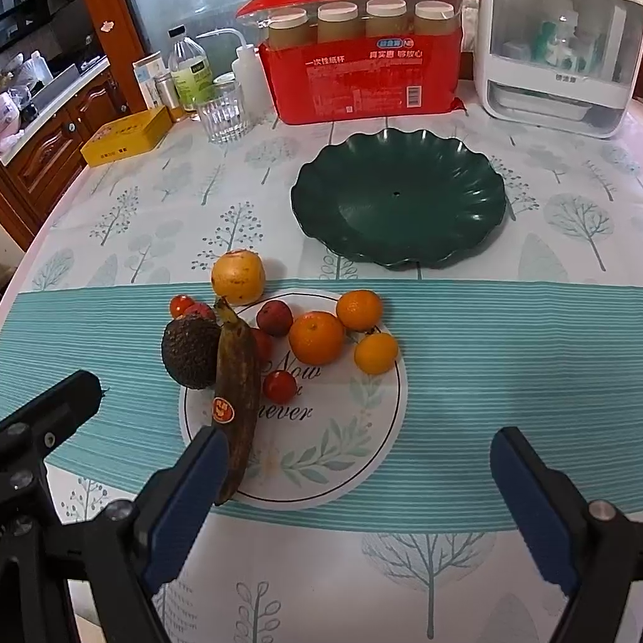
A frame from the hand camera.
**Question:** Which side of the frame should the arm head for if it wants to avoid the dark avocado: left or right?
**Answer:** right

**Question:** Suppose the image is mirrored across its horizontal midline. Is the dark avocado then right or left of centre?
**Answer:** left

